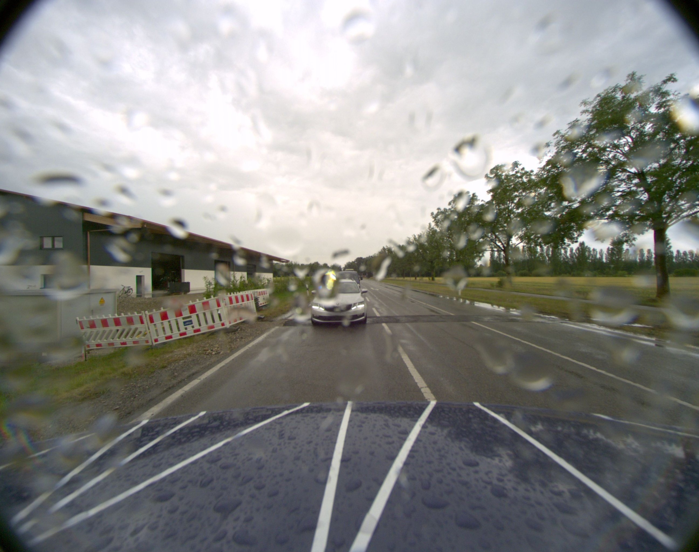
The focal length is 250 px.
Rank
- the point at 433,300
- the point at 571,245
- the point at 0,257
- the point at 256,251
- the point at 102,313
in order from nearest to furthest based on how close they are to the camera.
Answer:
1. the point at 102,313
2. the point at 433,300
3. the point at 571,245
4. the point at 0,257
5. the point at 256,251

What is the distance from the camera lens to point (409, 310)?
1139cm

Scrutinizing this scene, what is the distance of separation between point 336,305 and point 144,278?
31643 millimetres

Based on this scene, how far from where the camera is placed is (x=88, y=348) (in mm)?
8476

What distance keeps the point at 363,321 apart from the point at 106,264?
2930 centimetres

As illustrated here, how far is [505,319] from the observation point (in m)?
9.06

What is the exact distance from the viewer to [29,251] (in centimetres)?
2180

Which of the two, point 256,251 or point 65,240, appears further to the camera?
point 256,251

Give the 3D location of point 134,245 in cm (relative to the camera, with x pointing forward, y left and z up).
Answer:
(2711, 2385, 368)

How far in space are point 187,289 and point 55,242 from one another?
10854 millimetres

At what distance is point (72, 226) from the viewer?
860 inches

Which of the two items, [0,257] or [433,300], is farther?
[0,257]

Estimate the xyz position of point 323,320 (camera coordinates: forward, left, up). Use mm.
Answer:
(7091, 796, -1204)

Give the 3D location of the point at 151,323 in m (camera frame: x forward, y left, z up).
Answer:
(6.85, 5.57, -1.25)

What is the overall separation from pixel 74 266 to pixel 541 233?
3776cm

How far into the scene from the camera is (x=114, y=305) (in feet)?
31.0

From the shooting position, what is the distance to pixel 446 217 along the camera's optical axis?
91.6 feet

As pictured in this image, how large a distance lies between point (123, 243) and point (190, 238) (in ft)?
25.6

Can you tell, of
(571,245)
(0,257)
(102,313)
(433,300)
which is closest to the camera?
(102,313)

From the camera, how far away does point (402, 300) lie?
15.9 meters

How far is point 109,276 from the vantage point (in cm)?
2419

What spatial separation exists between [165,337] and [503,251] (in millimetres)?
30345

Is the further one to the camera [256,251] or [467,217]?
[256,251]
